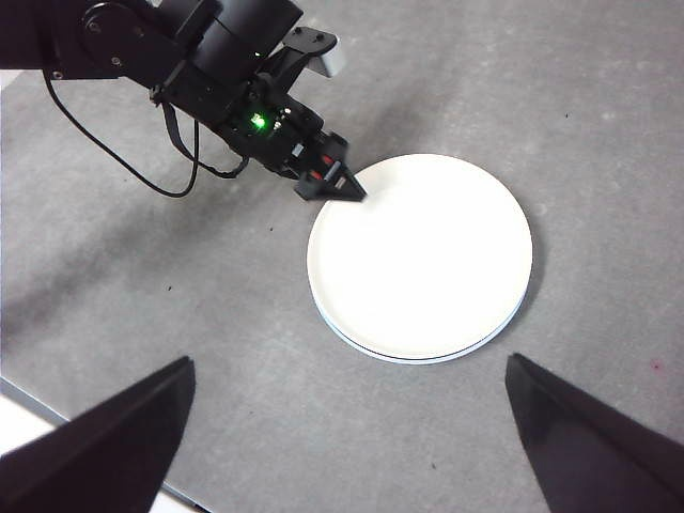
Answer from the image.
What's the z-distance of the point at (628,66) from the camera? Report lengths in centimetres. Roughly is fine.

54 centimetres.

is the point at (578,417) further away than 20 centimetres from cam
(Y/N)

N.

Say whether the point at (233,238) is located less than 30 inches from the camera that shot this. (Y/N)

Y.

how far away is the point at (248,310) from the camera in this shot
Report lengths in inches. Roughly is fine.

19 inches.

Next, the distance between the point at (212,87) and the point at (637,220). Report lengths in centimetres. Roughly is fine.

39 centimetres.

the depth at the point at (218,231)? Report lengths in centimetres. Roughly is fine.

53 centimetres.

